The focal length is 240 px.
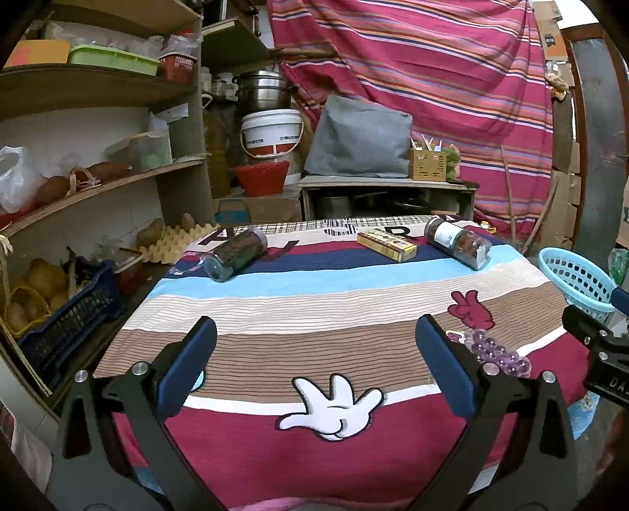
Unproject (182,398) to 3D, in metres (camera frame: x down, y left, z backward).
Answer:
(0.055, 0.049, -0.069)

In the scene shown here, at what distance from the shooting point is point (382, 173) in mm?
972

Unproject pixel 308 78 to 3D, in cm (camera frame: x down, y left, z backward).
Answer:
(-94.7, 3.6, -109.2)

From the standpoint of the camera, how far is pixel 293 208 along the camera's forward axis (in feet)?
2.789

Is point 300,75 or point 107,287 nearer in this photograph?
point 107,287

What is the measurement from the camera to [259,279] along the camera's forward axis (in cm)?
39.6

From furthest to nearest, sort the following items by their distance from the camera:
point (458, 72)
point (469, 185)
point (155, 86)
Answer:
point (458, 72) > point (469, 185) > point (155, 86)

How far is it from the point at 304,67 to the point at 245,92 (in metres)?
0.392

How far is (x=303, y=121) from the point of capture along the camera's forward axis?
1.147m

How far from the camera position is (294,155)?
109.7 cm

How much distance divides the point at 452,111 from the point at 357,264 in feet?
4.055

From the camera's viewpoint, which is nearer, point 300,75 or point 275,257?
point 275,257

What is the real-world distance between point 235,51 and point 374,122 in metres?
0.790

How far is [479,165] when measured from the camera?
3.846ft

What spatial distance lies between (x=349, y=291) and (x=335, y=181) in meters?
0.663

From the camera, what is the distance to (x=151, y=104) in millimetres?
657

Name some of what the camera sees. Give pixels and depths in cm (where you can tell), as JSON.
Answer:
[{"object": "labelled jar", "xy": [458, 244], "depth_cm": 39.0}, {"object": "striped tablecloth", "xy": [315, 311], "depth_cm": 31.4}, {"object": "dark jar", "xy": [236, 256], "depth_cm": 40.9}, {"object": "blue crate", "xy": [67, 315]}, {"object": "yellow box", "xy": [387, 241], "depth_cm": 45.4}]

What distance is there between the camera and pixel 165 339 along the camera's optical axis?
0.258 meters
